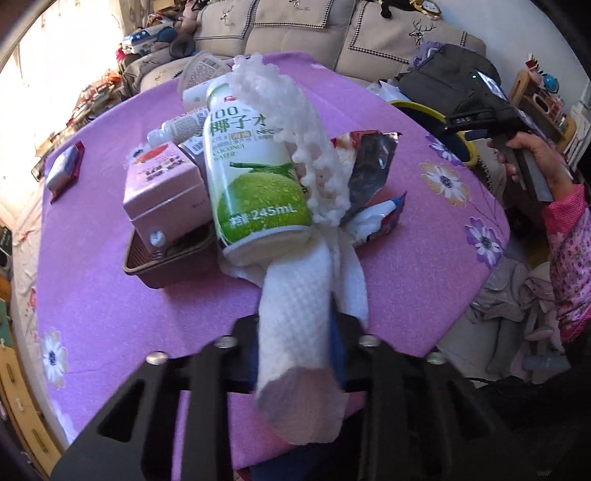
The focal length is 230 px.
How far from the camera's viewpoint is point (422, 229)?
0.188 metres

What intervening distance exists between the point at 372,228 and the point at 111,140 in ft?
1.339

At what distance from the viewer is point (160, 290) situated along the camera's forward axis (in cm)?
15.3

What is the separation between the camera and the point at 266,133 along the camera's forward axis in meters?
0.105

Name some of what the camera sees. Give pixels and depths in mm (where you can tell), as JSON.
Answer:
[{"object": "green coconut-water bottle", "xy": [255, 178]}, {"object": "white paper towel", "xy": [299, 389]}, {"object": "pink milk carton", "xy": [164, 192], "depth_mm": 107}, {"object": "purple table", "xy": [111, 333], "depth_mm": 130}, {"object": "brown tray", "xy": [163, 266], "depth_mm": 127}, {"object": "foil wrapper", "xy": [369, 163], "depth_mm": 162}]

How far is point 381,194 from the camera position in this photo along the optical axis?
0.205 m

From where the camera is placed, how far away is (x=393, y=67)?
2.757 ft

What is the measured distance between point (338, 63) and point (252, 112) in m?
1.361

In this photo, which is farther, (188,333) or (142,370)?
(188,333)

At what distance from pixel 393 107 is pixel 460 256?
27.6cm

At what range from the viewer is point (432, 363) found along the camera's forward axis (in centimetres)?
6.1

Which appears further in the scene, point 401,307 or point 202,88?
point 202,88

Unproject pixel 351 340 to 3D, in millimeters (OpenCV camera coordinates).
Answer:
(22, 36, 79)

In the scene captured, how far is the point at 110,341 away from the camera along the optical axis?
0.127 metres

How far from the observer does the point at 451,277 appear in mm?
165

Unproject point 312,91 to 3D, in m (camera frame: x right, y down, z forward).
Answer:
(0.030, -0.250, 0.311)

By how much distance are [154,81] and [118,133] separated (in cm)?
157.3

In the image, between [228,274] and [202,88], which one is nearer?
[228,274]
